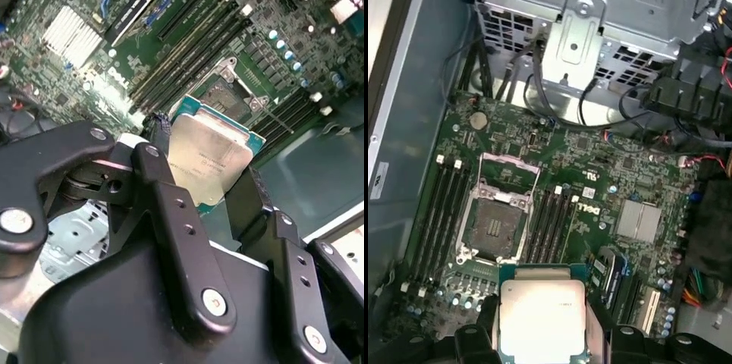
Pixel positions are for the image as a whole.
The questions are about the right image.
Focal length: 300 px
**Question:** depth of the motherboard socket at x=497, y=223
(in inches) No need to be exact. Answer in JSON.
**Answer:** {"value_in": 13}

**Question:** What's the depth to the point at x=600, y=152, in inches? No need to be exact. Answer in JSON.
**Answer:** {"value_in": 14}

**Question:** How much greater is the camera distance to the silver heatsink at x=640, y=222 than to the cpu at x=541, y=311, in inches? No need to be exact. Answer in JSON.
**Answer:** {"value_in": 8}

